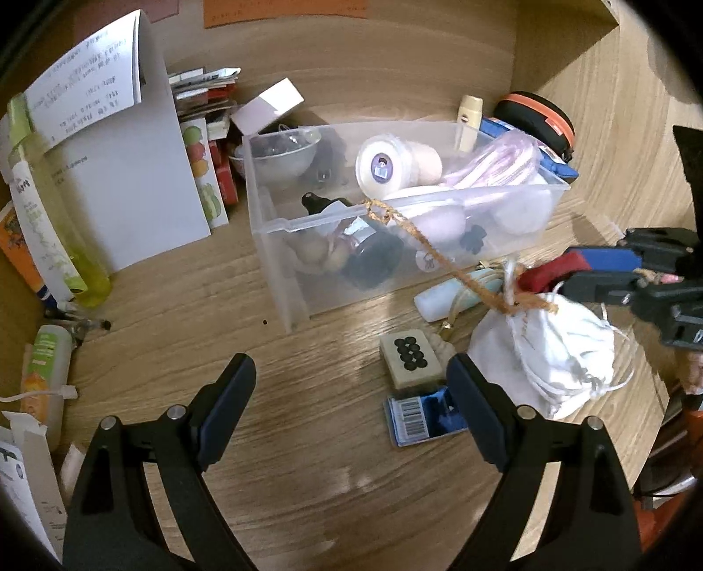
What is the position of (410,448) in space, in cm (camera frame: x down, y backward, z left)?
(8.2, -11.4, -2.9)

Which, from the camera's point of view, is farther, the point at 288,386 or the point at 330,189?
the point at 330,189

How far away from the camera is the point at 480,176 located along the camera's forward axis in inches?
7.84

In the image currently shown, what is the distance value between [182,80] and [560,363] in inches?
14.18

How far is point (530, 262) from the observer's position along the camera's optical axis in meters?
0.208

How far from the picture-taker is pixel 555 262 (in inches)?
4.41

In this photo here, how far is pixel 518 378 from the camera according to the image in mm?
104

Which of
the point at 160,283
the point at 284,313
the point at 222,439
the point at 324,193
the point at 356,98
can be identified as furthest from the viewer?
the point at 356,98

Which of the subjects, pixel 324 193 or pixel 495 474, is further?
pixel 324 193

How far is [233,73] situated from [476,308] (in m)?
0.297

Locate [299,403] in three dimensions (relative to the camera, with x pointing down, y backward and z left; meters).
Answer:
(0.063, -0.131, 0.027)

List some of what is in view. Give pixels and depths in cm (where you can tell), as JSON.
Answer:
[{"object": "mahjong tile", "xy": [411, 360], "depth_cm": 12.7}, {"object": "clear plastic bin", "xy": [281, 246]}]

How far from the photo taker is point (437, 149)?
285 millimetres

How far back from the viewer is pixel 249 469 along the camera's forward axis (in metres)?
0.104

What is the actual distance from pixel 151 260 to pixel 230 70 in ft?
0.649

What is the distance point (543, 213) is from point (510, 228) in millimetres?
46

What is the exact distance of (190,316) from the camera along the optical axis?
6.59 inches

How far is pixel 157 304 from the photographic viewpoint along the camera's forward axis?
174mm
